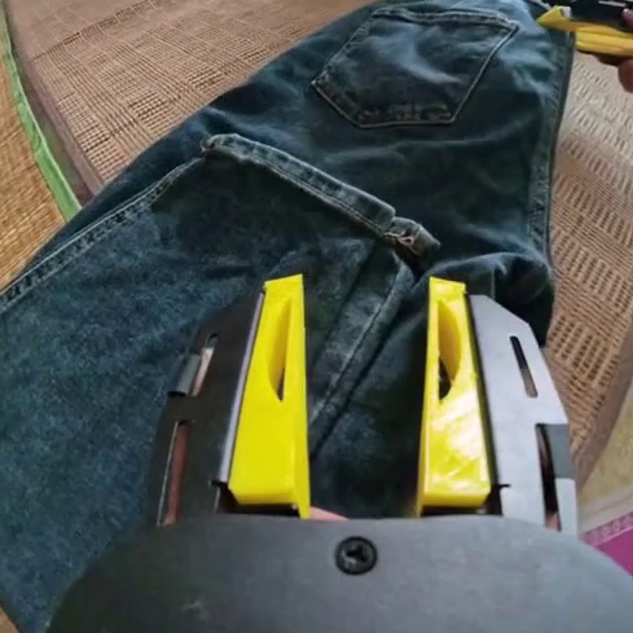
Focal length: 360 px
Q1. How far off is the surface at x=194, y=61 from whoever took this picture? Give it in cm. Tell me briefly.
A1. Approximately 40.9 centimetres.

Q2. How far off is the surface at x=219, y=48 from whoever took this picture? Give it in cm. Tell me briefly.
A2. Approximately 42.1 centimetres.

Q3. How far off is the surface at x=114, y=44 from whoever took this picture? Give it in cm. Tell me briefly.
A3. Approximately 45.7 centimetres.

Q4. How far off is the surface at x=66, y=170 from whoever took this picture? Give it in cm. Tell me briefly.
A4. Approximately 33.1 centimetres.

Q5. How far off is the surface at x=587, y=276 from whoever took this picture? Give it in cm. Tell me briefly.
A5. Approximately 25.3 centimetres.

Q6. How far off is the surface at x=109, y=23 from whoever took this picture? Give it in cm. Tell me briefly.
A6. Approximately 50.4 centimetres.

